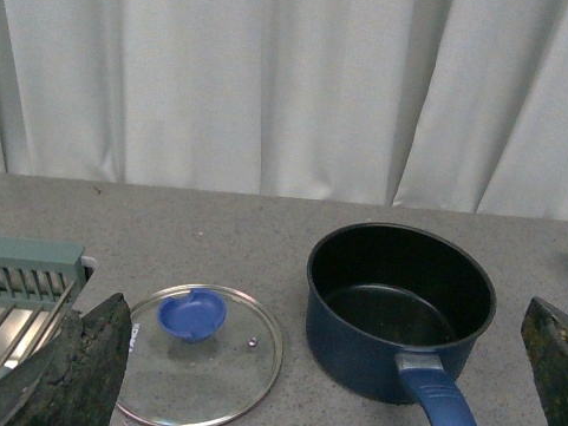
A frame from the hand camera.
pixel 210,110 depth estimate:
64.2 cm
camera depth of pixel 566,47:
55.9 cm
closer: pixel 475,229 or pixel 424,371:
pixel 424,371
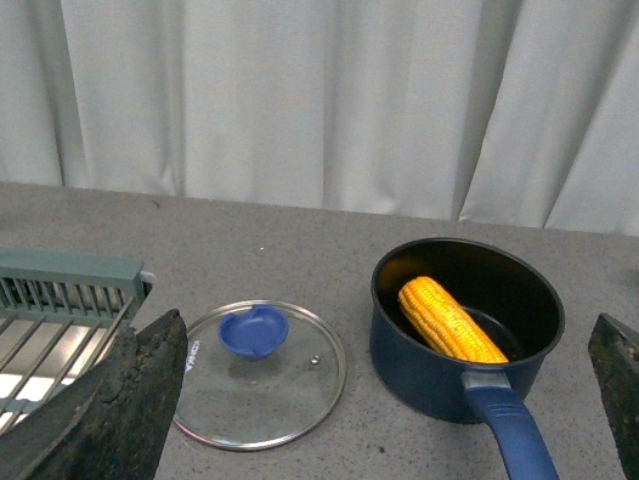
pixel 203,65 depth estimate:
61.6 cm
camera depth of pixel 237,459:
38.3 cm
closer: pixel 490,11 or pixel 128,394:
pixel 128,394
